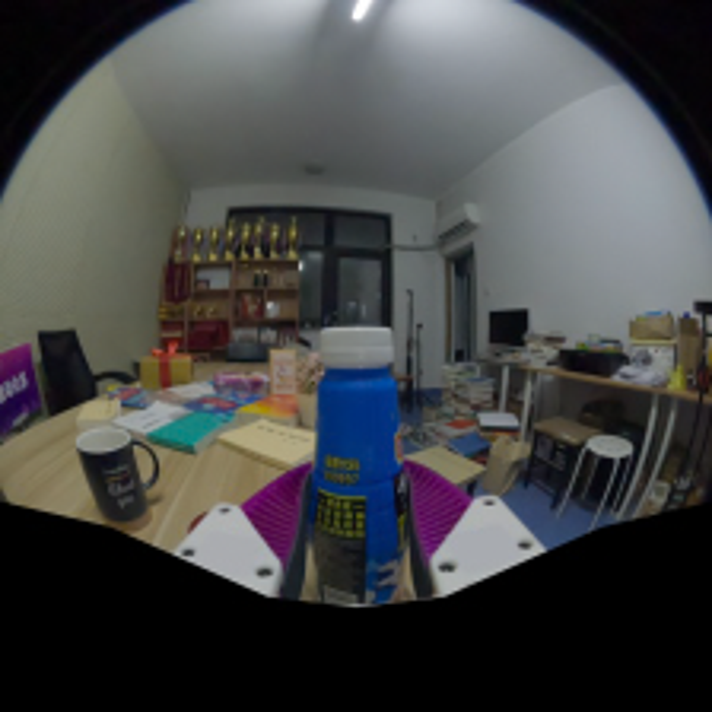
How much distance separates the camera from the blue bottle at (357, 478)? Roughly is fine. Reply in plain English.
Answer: Approximately 0.1m.
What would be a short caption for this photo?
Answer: Gripper at work in a cluttered office
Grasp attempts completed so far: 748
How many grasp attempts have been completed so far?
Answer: 748 grasp attempts
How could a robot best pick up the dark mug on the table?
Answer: Grasp its handle and keep it upright
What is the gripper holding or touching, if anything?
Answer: A blue bottle
